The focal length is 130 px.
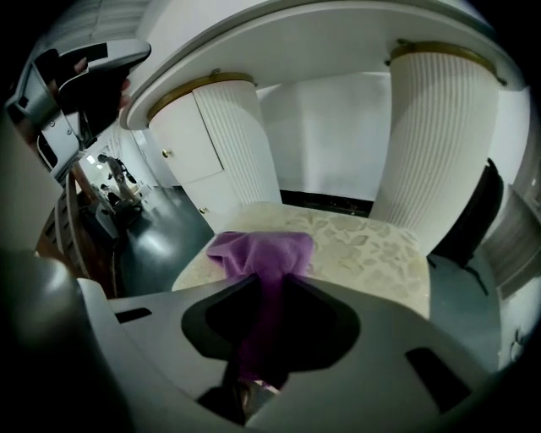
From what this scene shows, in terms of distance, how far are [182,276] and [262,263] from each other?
153 mm

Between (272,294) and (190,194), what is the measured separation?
17.79 inches

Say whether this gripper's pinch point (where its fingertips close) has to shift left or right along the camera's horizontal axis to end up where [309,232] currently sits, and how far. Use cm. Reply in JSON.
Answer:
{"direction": "right", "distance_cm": 6.3}

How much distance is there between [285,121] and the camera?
1.937ft

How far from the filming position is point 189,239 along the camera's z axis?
102.9cm

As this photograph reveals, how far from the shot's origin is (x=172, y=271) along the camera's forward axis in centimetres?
82.3

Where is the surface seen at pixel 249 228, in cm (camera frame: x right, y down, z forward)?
(-3.7, 2.5, 21.6)

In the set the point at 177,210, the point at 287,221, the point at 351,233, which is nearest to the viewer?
the point at 351,233

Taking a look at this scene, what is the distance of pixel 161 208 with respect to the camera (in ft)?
5.29

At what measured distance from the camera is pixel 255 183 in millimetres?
440

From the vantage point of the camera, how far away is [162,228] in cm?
124.3

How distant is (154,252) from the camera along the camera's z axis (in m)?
1.00

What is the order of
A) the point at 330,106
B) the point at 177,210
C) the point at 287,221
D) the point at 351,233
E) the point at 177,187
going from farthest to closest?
the point at 177,187 > the point at 177,210 > the point at 330,106 > the point at 287,221 > the point at 351,233

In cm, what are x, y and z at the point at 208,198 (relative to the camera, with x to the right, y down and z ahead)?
(-21.2, -5.3, 40.4)

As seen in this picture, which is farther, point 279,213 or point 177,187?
point 177,187

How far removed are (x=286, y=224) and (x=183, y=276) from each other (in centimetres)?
18.3

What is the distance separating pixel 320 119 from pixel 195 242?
1234mm

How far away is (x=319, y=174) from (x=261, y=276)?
0.73 metres

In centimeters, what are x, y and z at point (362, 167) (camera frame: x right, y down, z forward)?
(47.7, -24.3, 56.6)

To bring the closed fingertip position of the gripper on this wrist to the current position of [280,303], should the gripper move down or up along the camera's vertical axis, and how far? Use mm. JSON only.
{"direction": "down", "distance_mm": 24}

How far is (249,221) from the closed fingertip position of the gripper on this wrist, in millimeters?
134

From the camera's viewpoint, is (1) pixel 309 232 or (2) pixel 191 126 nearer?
(1) pixel 309 232

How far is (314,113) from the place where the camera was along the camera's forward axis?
1.660 feet

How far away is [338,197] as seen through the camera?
0.74m

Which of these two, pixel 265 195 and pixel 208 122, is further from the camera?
pixel 265 195

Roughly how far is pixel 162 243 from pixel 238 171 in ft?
4.27

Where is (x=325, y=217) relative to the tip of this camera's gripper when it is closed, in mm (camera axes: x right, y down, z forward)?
(93, -47, 90)
